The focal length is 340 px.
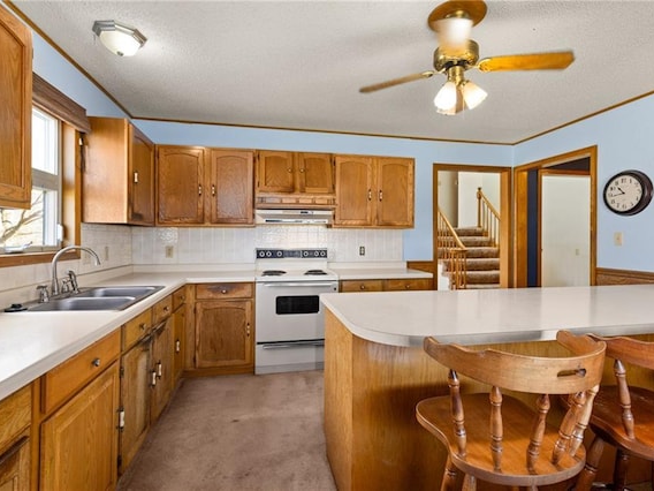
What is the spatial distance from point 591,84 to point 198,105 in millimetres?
3117

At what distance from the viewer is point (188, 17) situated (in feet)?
5.84

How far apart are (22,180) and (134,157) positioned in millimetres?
1298

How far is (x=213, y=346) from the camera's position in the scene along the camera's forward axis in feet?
9.79

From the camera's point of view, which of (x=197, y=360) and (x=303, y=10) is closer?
(x=303, y=10)

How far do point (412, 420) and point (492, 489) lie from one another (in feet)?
1.63

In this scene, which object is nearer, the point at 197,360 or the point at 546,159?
the point at 197,360

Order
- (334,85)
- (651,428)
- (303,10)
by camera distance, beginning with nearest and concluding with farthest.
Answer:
(651,428)
(303,10)
(334,85)

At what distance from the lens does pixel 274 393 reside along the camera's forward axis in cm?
270

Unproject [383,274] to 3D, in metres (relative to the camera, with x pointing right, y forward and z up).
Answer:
(0.56, 3.31, -0.29)

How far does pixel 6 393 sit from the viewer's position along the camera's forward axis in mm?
855

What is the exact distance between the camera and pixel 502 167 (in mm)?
4090

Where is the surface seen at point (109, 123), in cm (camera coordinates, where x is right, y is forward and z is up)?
(-151, 237, 85)

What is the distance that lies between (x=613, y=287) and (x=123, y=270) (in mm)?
3802

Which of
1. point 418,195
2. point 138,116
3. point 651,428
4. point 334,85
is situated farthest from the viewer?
point 418,195

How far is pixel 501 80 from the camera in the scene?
246 cm

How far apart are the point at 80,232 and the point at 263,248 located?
1.60 m

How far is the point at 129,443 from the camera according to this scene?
173 centimetres

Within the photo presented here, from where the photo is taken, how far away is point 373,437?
138 cm

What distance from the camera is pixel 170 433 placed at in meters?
2.15

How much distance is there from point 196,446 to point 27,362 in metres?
1.37

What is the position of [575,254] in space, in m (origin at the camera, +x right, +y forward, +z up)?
(3.97, 5.43, -0.14)
